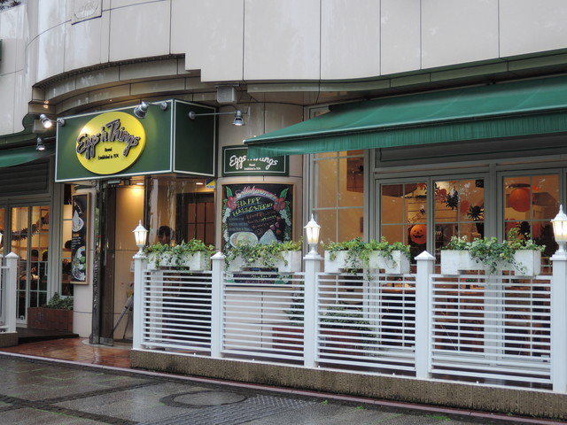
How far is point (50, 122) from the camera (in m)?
13.65
